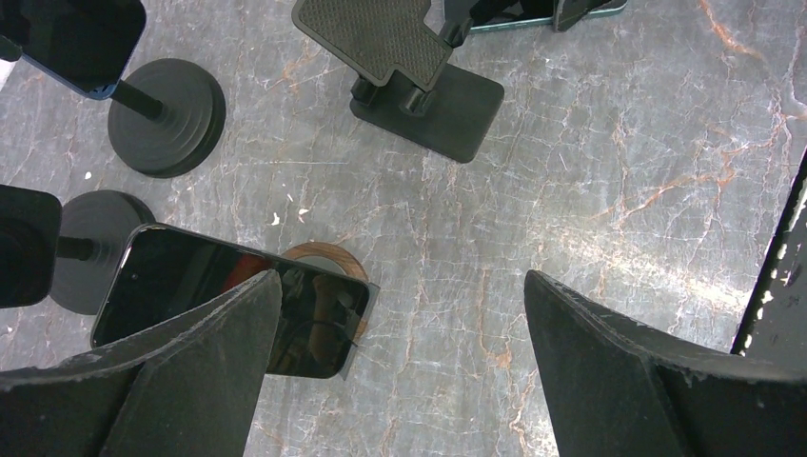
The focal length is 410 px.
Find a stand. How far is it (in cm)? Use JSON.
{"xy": [169, 107], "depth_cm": 36.5}
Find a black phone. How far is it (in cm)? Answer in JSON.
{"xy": [76, 35], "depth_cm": 22.6}
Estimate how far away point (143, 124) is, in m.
0.367
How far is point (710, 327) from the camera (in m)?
0.282
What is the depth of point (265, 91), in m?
0.372
